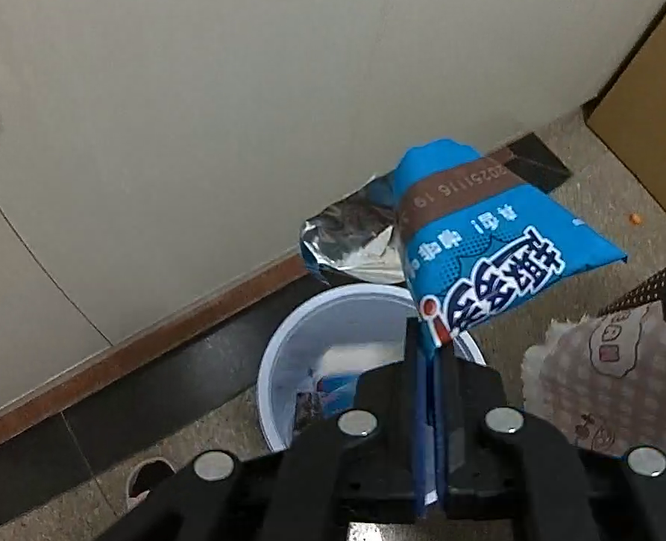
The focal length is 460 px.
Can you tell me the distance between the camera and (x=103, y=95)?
0.933ft

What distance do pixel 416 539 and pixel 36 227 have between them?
640mm

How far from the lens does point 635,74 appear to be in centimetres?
89.6

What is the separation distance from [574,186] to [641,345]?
0.805m

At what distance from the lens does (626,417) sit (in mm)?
339

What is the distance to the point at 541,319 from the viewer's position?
810 mm

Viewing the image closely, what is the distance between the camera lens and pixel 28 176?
0.295m

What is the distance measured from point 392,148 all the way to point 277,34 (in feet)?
1.065

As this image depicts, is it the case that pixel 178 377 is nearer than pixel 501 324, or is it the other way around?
pixel 178 377

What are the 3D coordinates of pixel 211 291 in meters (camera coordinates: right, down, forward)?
(-0.182, 0.033, 0.668)

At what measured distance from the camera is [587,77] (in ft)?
2.793

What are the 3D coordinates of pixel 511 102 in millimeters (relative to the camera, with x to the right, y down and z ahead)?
(313, -298, 734)

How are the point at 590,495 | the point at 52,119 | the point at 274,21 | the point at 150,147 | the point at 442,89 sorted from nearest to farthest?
1. the point at 590,495
2. the point at 52,119
3. the point at 274,21
4. the point at 150,147
5. the point at 442,89

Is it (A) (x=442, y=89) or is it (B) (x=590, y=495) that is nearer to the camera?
(B) (x=590, y=495)

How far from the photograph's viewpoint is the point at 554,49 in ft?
2.099

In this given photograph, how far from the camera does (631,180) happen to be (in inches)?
40.39

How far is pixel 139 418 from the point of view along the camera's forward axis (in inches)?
25.41

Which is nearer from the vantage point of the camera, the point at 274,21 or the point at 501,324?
the point at 274,21

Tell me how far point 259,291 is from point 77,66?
0.535m

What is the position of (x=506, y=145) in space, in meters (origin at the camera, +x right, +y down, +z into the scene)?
(0.406, -0.295, 1.002)

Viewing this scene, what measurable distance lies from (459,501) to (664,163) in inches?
48.96

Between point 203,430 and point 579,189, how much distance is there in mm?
959

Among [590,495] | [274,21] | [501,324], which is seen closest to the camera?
[590,495]
